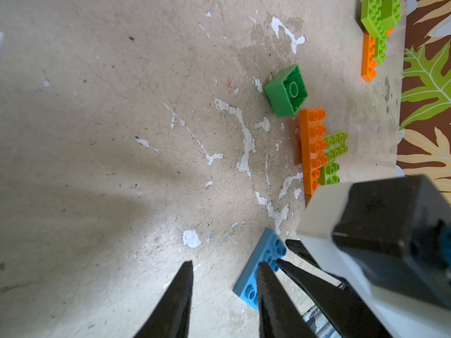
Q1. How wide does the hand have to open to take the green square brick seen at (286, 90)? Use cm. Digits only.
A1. 3.9

